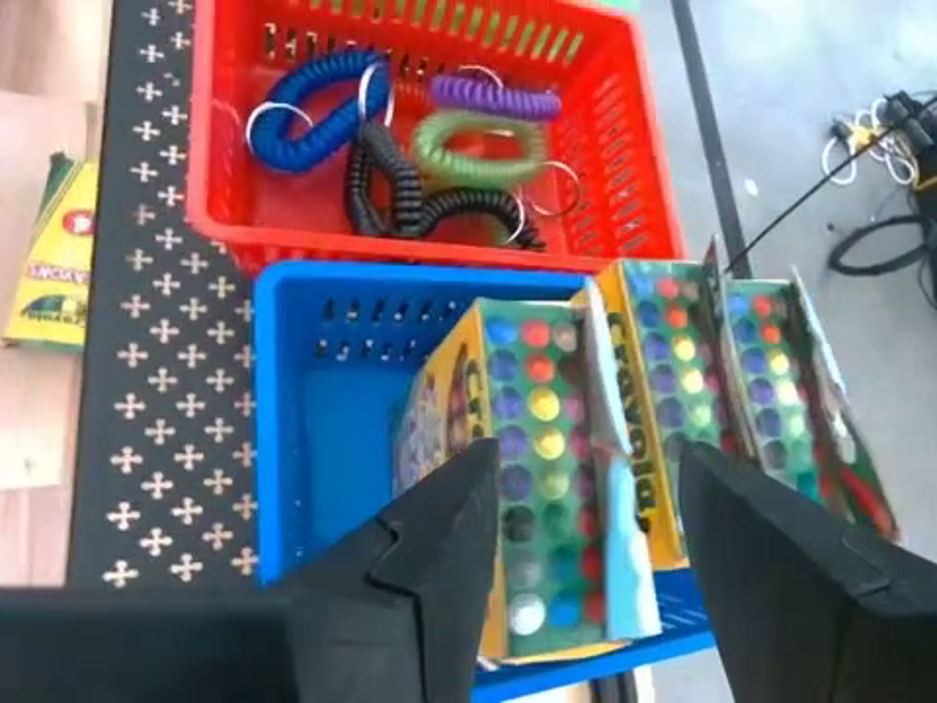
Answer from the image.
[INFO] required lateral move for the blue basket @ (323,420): left
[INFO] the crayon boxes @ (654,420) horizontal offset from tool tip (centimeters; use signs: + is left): -1.5
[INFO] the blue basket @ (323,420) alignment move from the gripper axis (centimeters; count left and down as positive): (8.2, 3.7)
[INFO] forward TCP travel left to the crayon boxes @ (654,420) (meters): 0.033
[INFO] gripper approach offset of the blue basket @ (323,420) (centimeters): 9.1
